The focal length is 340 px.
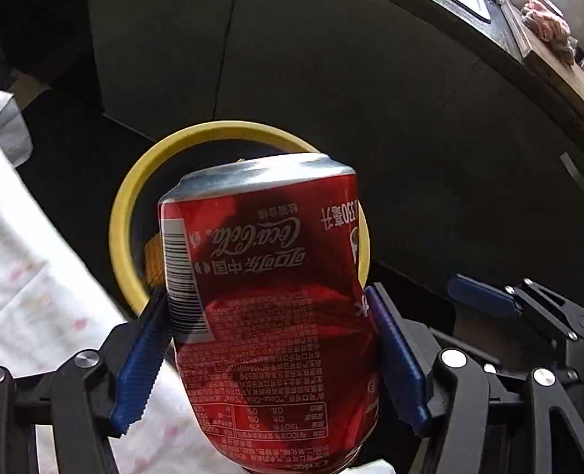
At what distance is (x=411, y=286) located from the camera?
106.1cm

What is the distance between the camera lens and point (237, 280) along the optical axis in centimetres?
8.9

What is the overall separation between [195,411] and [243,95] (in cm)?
66.8

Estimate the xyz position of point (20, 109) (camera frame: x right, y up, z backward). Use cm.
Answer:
(-99.4, 45.0, -88.9)

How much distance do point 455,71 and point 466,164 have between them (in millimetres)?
200

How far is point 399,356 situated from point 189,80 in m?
0.753

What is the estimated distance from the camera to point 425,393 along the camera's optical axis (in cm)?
7.0

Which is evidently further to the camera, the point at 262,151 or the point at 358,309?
the point at 262,151

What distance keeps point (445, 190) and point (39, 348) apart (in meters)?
0.716

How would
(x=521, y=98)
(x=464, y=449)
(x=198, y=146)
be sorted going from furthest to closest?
1. (x=521, y=98)
2. (x=198, y=146)
3. (x=464, y=449)

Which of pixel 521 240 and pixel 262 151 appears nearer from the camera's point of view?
pixel 262 151

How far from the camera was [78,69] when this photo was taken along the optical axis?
79.2 centimetres

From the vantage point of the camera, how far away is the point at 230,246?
0.086 metres

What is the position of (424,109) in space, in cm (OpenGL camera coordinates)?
(23.4, 21.5, -52.8)

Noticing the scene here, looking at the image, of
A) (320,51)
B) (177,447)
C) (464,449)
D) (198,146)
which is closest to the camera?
(464,449)

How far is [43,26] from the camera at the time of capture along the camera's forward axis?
661mm

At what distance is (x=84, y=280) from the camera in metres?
0.200

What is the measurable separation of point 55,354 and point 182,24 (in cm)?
63.3

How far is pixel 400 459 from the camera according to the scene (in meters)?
0.772

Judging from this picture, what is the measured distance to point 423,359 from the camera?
0.263 ft

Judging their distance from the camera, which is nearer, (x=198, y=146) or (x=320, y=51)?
(x=198, y=146)

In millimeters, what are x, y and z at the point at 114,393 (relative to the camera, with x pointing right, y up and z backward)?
(-41, -38, -66)
